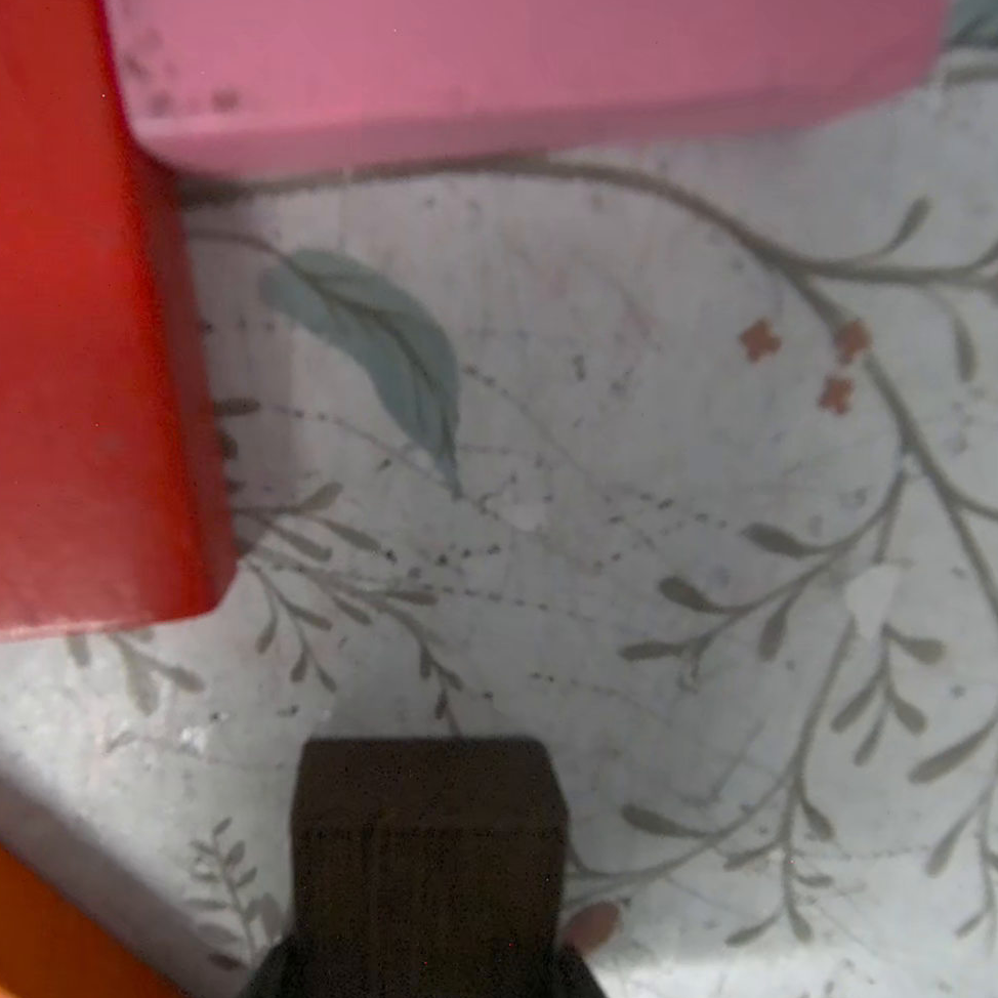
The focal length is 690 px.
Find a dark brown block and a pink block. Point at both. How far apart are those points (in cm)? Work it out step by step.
Dark brown block: pixel (429, 825), depth ≈ 7.0 cm
Pink block: pixel (265, 78), depth ≈ 4.9 cm
Offset in the image plane ≈ 5.7 cm
Depth offset = 7.0 - 4.9 = 2.1 cm
Distance = sqrt(offset in the image plane^2 + depth offset^2) = sqrt(5.7^2 + 2.1^2) = 6.1 cm
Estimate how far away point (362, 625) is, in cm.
7.9
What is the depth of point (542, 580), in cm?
7.9
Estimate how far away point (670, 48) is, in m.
0.050
